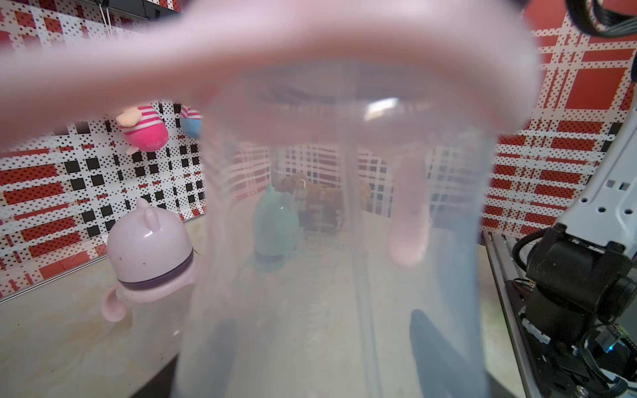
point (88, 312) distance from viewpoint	34.1 centimetres
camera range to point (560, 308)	27.9 centimetres
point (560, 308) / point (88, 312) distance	65.9 centimetres
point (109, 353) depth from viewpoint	28.7 centimetres
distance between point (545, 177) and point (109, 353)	84.4 centimetres
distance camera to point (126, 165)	51.6 centimetres
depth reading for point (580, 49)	42.8 centimetres
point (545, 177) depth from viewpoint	50.9 centimetres
